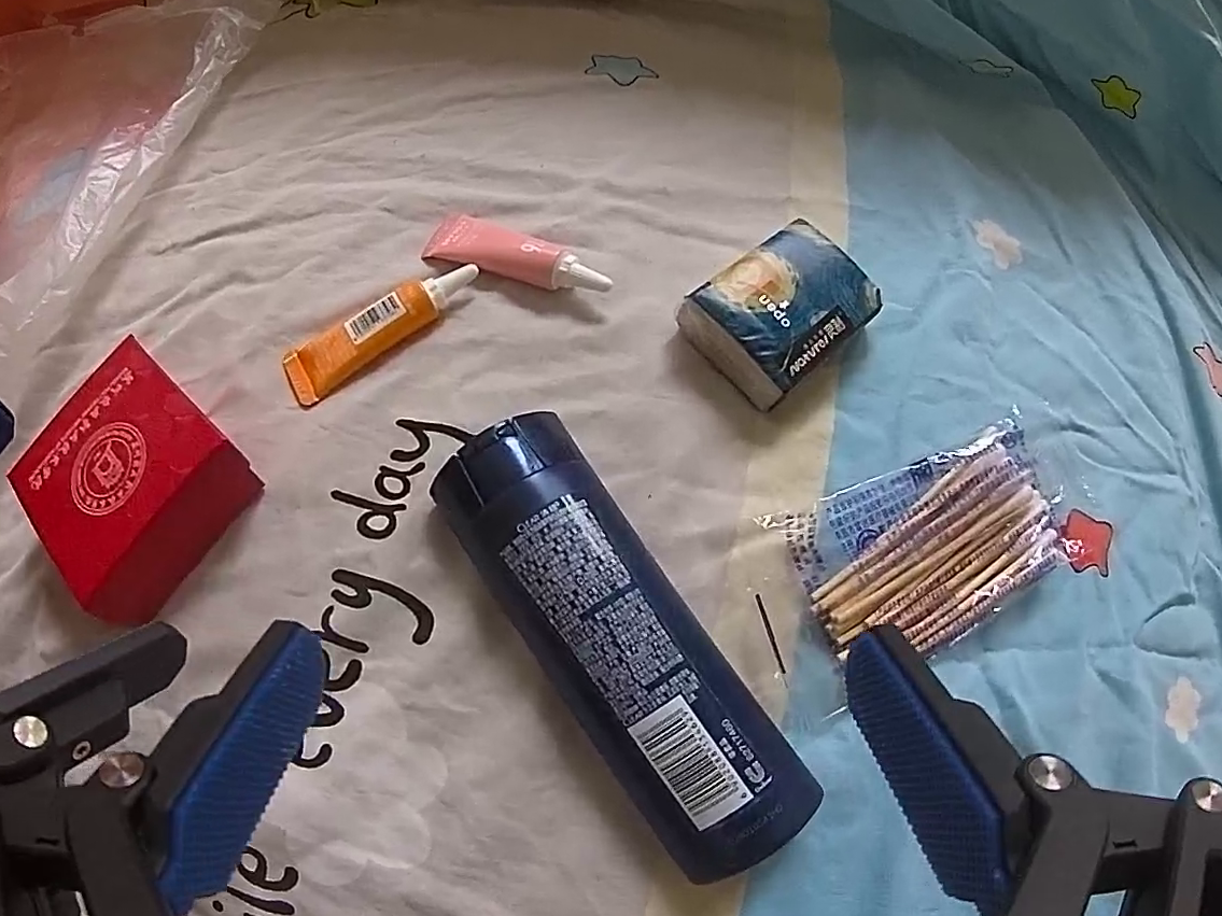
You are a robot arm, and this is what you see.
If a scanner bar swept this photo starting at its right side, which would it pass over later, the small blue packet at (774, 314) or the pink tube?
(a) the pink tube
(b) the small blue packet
(a) the pink tube
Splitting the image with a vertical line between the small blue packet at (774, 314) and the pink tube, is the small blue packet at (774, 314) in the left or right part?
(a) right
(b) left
(a) right
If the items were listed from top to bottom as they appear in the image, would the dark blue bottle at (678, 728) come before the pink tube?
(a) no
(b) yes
(a) no
